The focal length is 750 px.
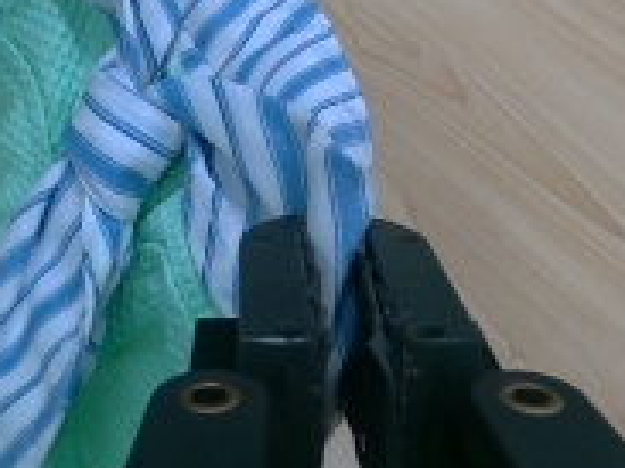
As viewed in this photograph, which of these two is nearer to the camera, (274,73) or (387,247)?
(387,247)

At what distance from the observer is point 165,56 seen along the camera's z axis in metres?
0.110

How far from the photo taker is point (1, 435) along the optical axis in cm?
10.1

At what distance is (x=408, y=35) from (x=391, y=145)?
0.171 ft

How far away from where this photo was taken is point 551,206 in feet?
0.839

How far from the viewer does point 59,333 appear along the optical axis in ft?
0.333

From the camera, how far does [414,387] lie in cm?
7.4

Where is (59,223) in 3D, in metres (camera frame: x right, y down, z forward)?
(-0.037, -0.002, 0.107)

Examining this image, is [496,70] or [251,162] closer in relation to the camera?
[251,162]

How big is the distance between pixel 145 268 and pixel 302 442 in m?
0.043

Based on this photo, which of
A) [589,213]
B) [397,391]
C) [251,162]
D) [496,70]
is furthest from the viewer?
[496,70]

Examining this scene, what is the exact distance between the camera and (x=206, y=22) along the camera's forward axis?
119mm

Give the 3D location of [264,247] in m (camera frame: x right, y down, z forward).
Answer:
(-0.006, 0.002, 0.088)

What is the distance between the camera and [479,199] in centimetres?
25.2

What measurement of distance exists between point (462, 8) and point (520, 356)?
5.59 inches

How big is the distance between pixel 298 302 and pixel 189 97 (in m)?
0.038

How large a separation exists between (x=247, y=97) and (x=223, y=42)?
24 millimetres

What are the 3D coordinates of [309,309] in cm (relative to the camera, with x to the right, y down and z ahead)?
(-0.1, 0.8, 7.8)

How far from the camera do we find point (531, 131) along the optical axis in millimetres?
270

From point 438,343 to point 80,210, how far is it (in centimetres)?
5.8

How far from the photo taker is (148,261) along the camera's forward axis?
0.348 ft

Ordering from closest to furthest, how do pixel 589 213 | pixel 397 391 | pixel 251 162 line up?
pixel 397 391
pixel 251 162
pixel 589 213
